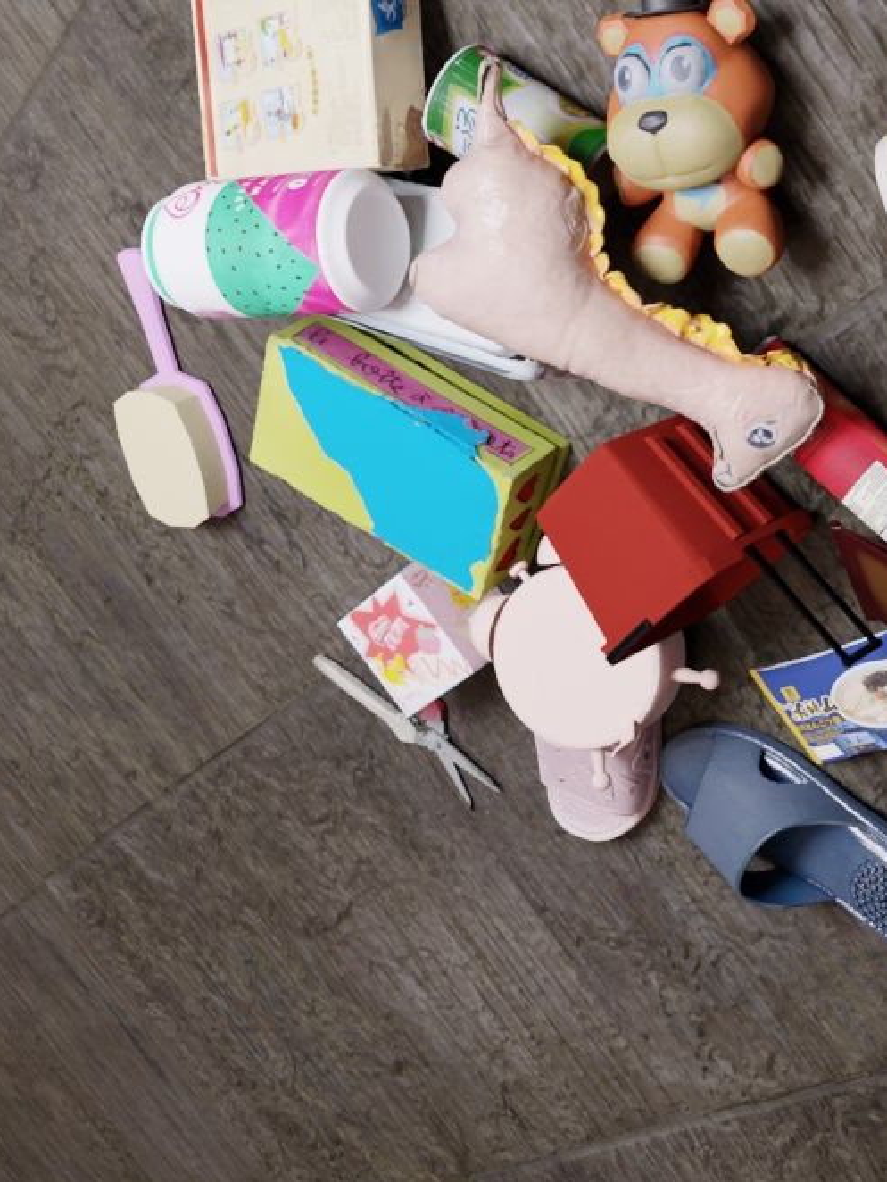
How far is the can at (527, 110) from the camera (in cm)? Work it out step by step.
Opposite edges: (435, 76), (595, 166)
Physical size: about 11.5 cm
Size in pixels = sqrt((595 - 435)^2 + (166 - 76)^2) = 184 px
Focal length: about 1640 px
Distance from the camera = focal length * physical size / size in pixels = 1640 * 11.5 / 184 = 102.5 cm
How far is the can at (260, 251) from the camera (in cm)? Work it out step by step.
Opposite edges: (140, 253), (411, 238)
Physical size: about 17.5 cm
Size in pixels = sqrt((411 - 140)^2 + (253 - 238)^2) = 271 px
Distance from the camera = focal length * physical size / size in pixels = 1640 * 17.5 / 271 = 105.9 cm
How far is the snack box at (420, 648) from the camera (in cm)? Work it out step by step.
Opposite edges: (379, 587), (452, 689)
Physical size: about 9.7 cm
Size in pixels = sqrt((452 - 379)^2 + (689 - 587)^2) = 125 px
Distance from the camera = focal length * physical size / size in pixels = 1640 * 9.7 / 125 = 127.3 cm
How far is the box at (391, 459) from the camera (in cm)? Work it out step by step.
Opposite edges: (263, 362), (540, 536)
Physical size: about 23.9 cm
Size in pixels = sqrt((540 - 263)^2 + (536 - 362)^2) = 327 px
Distance from the camera = focal length * physical size / size in pixels = 1640 * 23.9 / 327 = 119.9 cm
